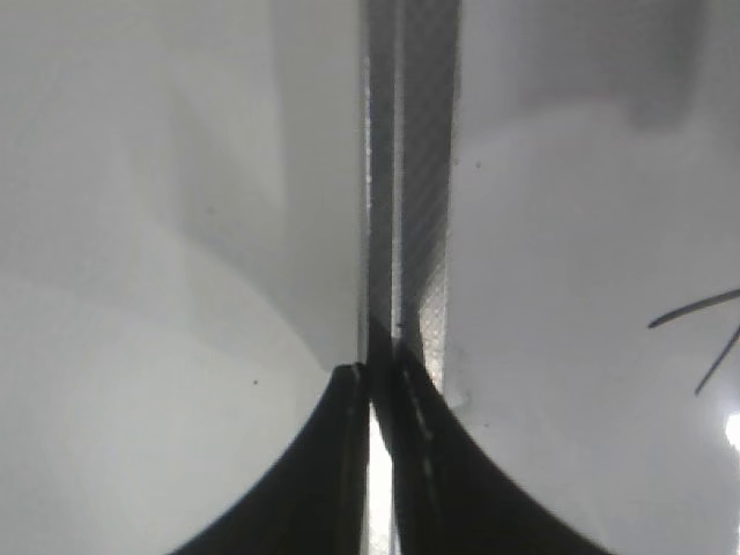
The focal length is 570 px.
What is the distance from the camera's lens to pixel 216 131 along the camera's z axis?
0.392 ft

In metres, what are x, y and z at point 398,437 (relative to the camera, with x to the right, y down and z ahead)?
(0.005, 0.031, 0.099)

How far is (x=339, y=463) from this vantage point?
8.1 centimetres

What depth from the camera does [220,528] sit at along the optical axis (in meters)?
0.066

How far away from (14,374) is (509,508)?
0.121m

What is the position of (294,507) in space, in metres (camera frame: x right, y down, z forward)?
(-0.009, 0.030, 0.070)

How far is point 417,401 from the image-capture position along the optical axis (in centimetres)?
9.8

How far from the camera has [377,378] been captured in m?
0.107

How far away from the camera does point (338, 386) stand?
10.5 cm

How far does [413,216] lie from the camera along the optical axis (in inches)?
3.83

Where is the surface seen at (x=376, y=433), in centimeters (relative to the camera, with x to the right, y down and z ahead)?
(0.1, 3.4, 11.1)

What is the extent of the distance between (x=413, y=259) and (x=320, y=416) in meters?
0.031

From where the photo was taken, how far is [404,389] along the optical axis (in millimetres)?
104

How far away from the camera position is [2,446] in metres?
0.142
